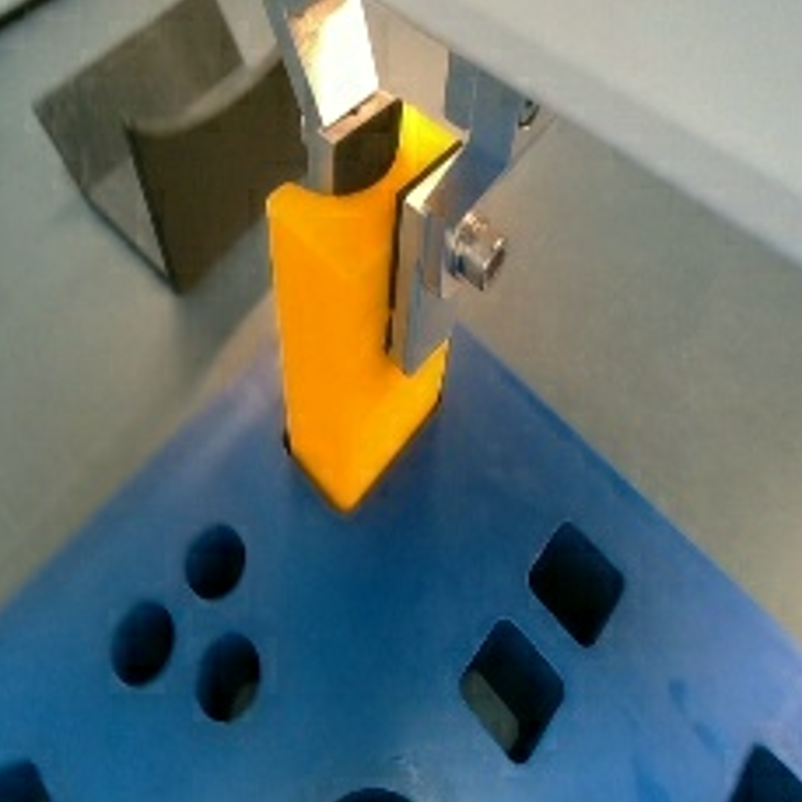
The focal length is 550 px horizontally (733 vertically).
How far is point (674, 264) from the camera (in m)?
0.287
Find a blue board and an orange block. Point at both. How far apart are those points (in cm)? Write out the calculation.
Blue board: at (225, 660), depth ≈ 16.5 cm
Orange block: at (348, 408), depth ≈ 14.5 cm
Offset across the image ≈ 6.8 cm
Depth offset = 16.5 − 14.5 = 2.0 cm
Total distance = √(offset across the image² + depth offset²) = √(6.8² + 2.0²) = 7.1 cm
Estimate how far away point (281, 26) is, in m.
0.109
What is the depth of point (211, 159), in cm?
25.1
